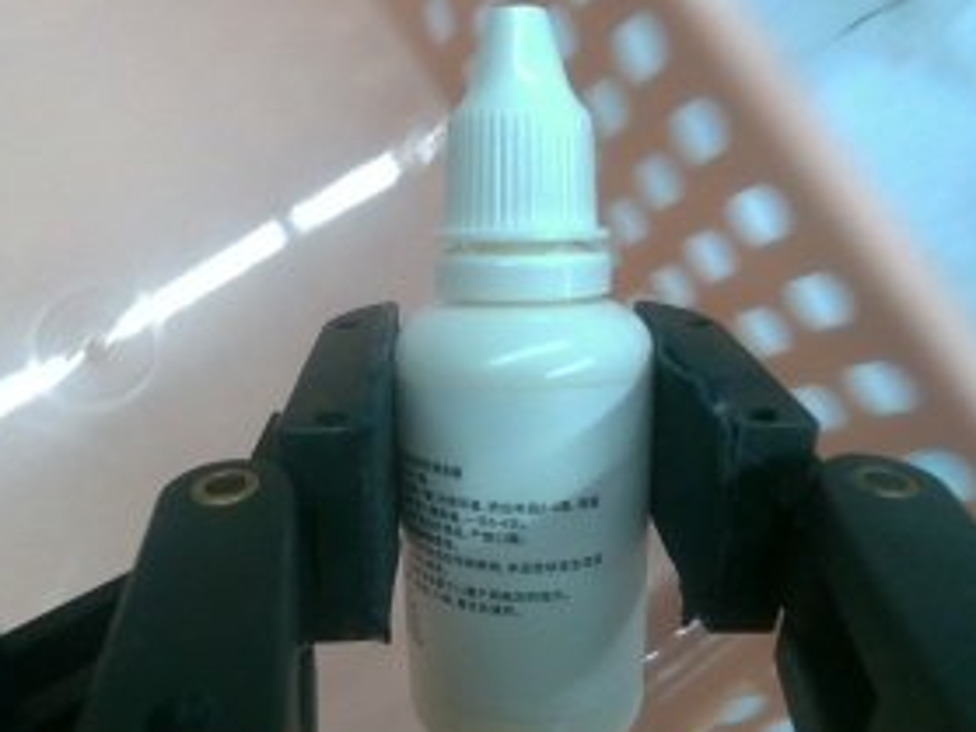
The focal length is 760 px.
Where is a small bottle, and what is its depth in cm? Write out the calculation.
Location: (522, 355)
Edges: (400, 387), (648, 387)
Apparent span = 648 - 400 = 248 px
Actual span ≈ 3.2 cm
Depth = focal length · actual span / apparent span = 760 · 3.2 / 248 = 9.8 cm
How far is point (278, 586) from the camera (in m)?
0.06
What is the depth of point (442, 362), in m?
0.10
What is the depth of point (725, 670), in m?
0.16
